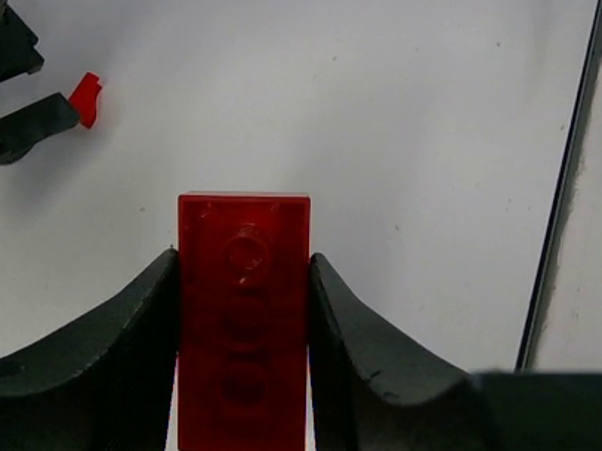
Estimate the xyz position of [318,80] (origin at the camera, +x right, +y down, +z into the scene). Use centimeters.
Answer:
(1.3, -10.9, 43.1)

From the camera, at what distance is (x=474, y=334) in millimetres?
416

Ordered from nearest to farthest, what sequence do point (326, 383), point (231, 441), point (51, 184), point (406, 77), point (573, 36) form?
1. point (326, 383)
2. point (231, 441)
3. point (51, 184)
4. point (406, 77)
5. point (573, 36)

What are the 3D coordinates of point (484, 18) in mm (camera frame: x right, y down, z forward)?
(150, -170, 473)

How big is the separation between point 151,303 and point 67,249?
29.1 centimetres

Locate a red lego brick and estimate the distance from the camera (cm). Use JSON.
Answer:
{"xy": [243, 324], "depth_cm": 14.3}

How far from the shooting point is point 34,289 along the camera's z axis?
0.361 m

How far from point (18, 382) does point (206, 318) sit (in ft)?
0.243

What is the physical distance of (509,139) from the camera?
45.4cm

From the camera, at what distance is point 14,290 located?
0.358 meters

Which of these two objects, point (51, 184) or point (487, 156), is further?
point (487, 156)

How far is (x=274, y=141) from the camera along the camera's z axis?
41.4cm

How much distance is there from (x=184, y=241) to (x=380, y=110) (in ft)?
1.059

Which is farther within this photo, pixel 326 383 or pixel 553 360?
pixel 553 360

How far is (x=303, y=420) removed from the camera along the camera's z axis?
0.474ft

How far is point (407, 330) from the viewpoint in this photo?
40.6cm

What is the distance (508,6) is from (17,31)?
381 millimetres

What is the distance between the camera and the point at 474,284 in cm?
42.3
